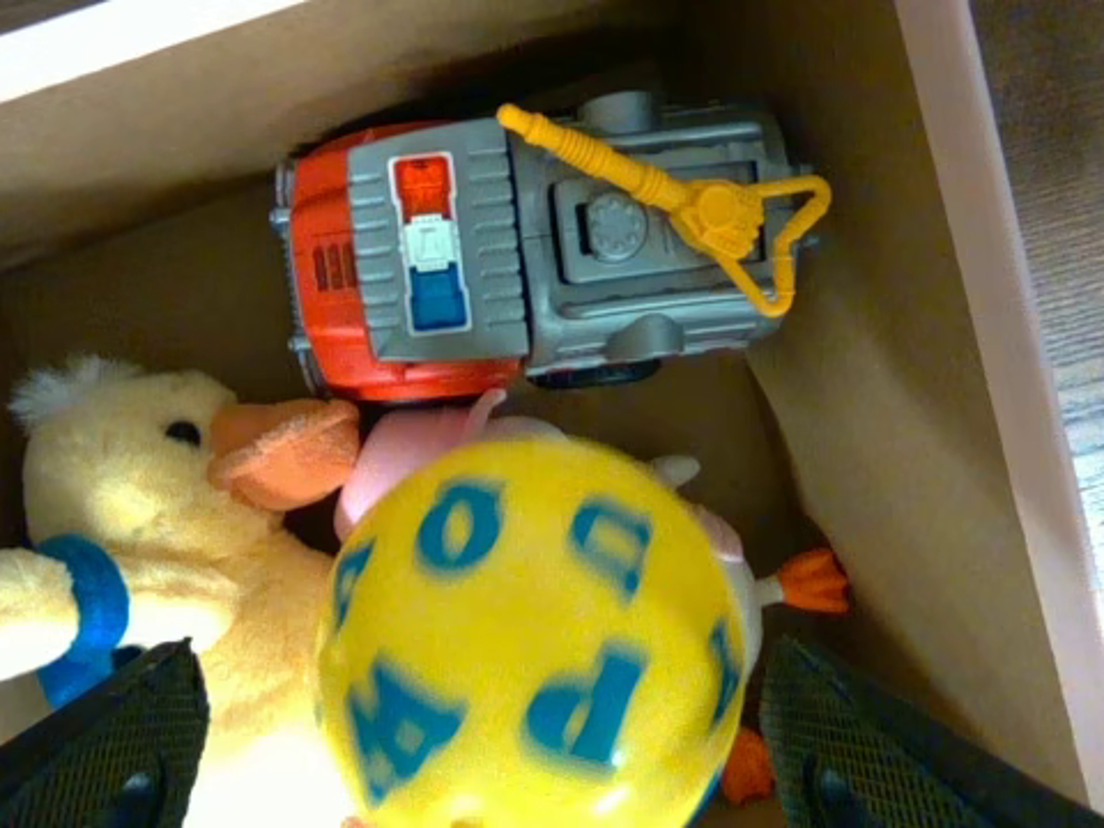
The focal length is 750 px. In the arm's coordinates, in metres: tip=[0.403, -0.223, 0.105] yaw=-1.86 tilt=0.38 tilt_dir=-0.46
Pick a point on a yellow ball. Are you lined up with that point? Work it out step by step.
Yellow ball: pixel (530, 633)
Spot straight below the gripper: (481, 671)
Offset right in the picture: about 0.006 m
Offset up in the picture: about 0.005 m
Picture right, in the arm's axes = (cos(yaw), sin(yaw)) = (cos(-1.86), sin(-1.86)) = (-0.285, -0.958)
Picture up, in the arm's axes = (-sin(yaw), cos(yaw)) = (0.958, -0.285)
Move = offset right * picture right + offset up * picture up = 0.006 * (-0.285, -0.958) + 0.005 * (0.958, -0.285) = (0.003, -0.007) m
Target = tip + move = (0.403, -0.223) + (0.003, -0.007) = (0.406, -0.230) m
Length of the move = sqrt(0.003^2 + (-0.007)^2) = 0.008 m
Lined up (within 0.02 m)? 0.008 < 0.02, so yes
